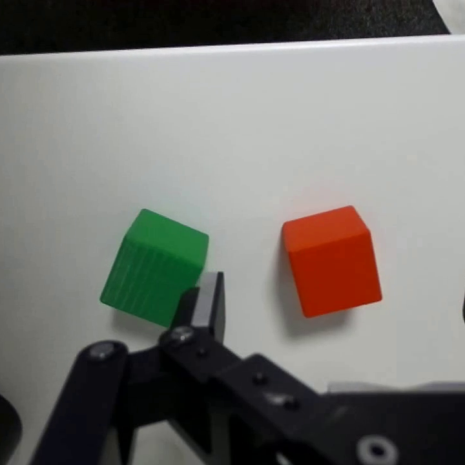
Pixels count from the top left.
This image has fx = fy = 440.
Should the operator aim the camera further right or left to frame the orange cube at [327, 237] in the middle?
right
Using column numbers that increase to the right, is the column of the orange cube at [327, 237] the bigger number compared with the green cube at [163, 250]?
yes
